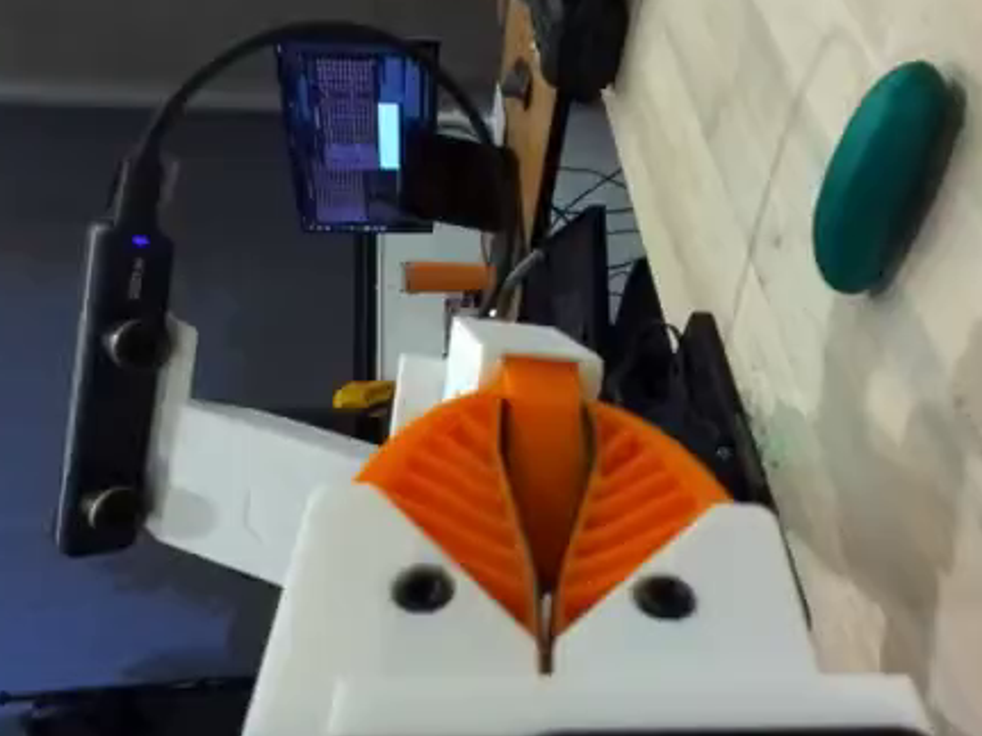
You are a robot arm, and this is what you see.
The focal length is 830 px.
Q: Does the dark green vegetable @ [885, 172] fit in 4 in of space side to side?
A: yep
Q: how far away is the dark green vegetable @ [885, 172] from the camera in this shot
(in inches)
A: I'd say 11.7 in.
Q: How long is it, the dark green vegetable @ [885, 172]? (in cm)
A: I'd say 8.7 cm.
